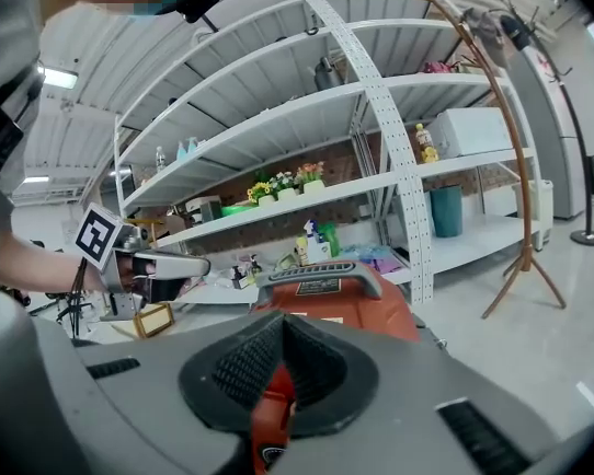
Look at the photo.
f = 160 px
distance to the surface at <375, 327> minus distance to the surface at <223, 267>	-145 centimetres
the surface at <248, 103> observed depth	100 centimetres
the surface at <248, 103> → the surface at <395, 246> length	153 centimetres
